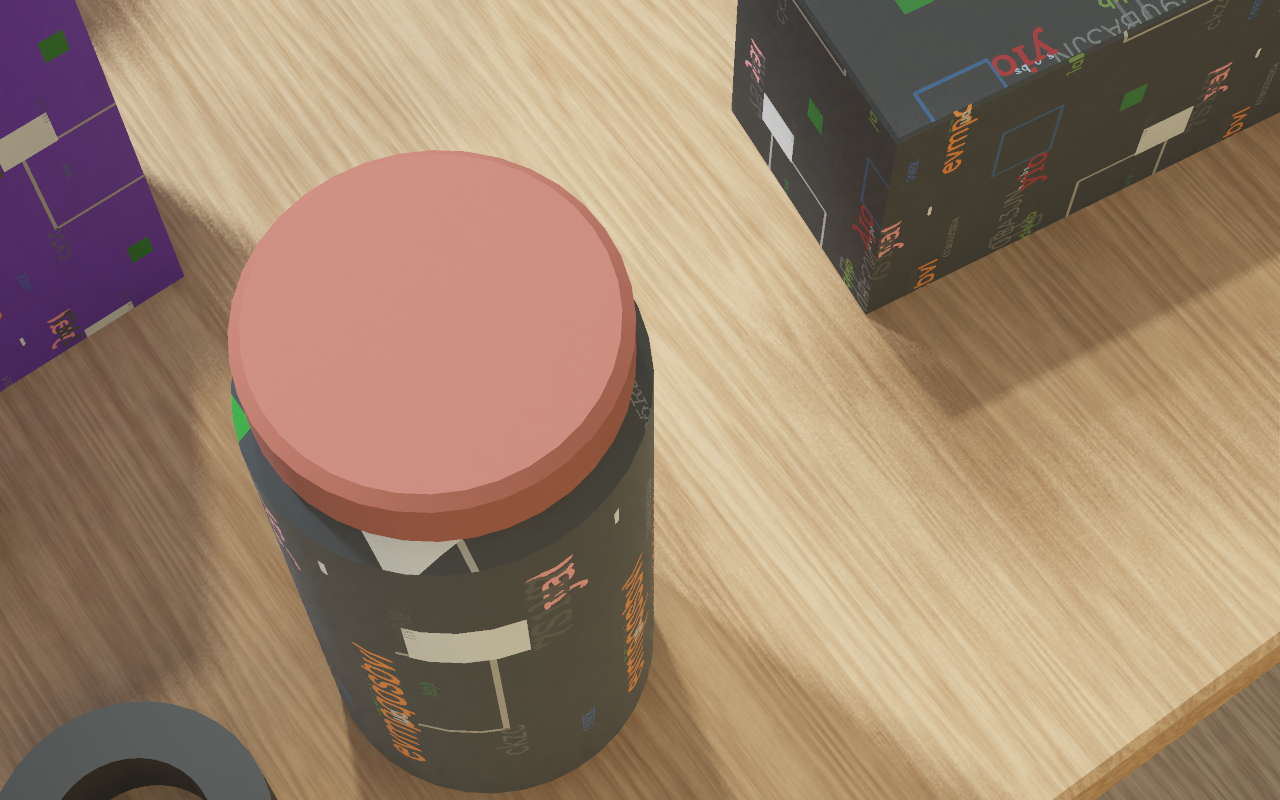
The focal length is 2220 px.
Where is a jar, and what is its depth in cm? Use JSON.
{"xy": [456, 459], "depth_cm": 31.5}
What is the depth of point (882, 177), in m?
0.440
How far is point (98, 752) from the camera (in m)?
0.427
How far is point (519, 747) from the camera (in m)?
0.411
